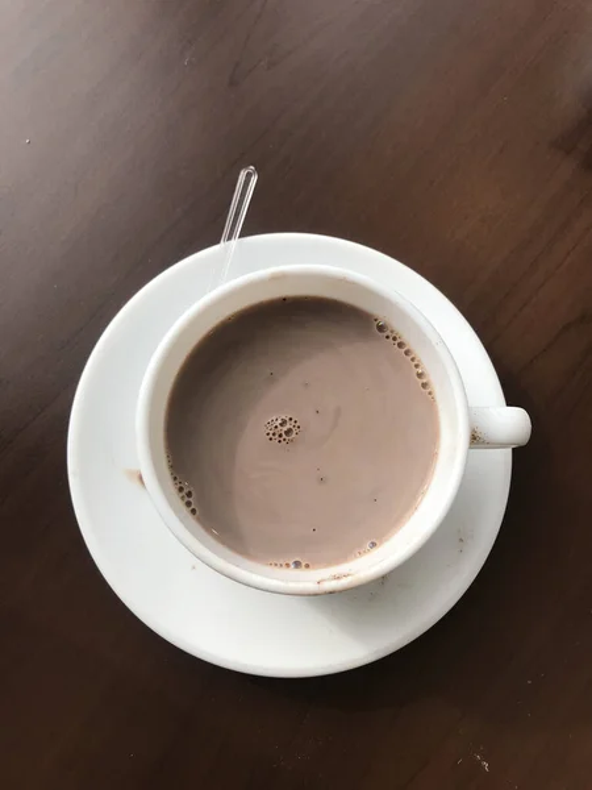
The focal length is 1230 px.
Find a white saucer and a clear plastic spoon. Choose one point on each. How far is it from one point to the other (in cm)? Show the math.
White saucer: pixel (219, 598), depth ≈ 39.2 cm
Clear plastic spoon: pixel (233, 224), depth ≈ 42.6 cm
Gap across the image ≈ 12.4 cm
Depth gap = 42.6 − 39.2 = 3.4 cm
Straight-line distance = √(gap across the image² + depth gap²) = √(12.4² + 3.4²) = 12.9 cm
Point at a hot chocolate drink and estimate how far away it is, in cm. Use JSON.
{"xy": [303, 431], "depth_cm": 38.8}
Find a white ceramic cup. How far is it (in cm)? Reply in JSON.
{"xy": [442, 385], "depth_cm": 37.6}
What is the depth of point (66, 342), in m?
0.428
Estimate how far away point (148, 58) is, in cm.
43.5
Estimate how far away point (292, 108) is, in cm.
43.5
